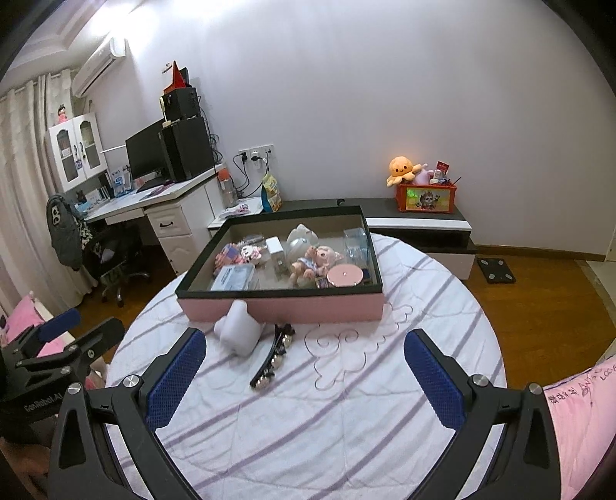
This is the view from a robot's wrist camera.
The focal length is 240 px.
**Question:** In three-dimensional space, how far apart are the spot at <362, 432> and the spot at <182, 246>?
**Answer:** Around 1.363 m.

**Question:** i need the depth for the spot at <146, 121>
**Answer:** Around 1.342 m.

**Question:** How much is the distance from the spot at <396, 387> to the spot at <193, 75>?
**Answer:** Around 1.858 m.

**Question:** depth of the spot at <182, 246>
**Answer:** Around 1.272 m.

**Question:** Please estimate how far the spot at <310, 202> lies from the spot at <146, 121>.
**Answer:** Around 1.512 m.

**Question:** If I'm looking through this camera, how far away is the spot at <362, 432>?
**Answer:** Around 0.176 m.

